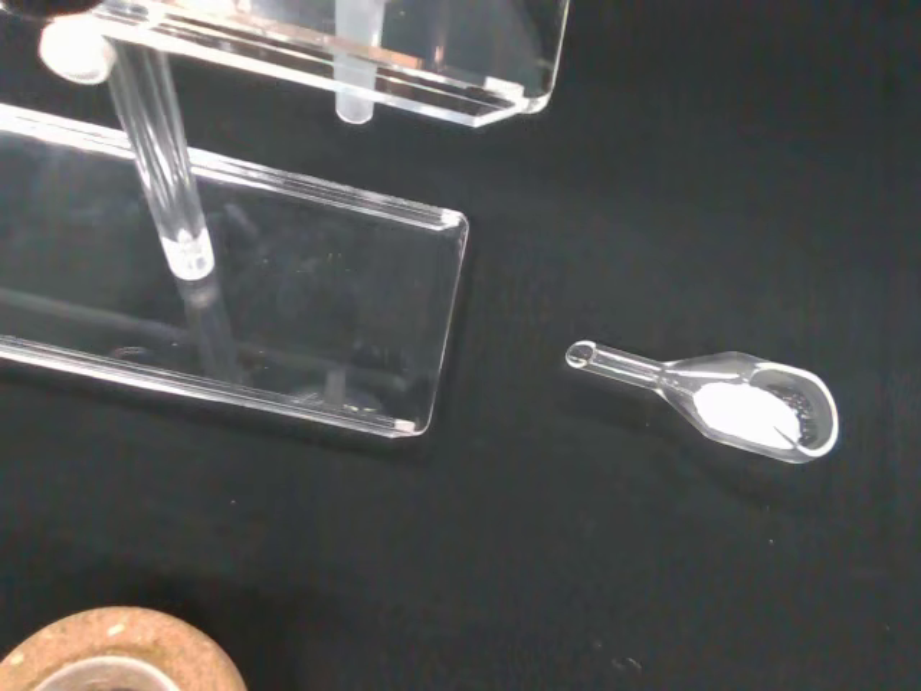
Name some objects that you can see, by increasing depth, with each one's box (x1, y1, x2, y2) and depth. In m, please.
1. translucent plastic tube: [108, 45, 214, 281]; 0.235 m
2. brown cork ring: [0, 608, 246, 691]; 0.256 m
3. white powder: [694, 383, 802, 449]; 0.343 m
4. glass weighing scoop: [566, 341, 839, 464]; 0.344 m

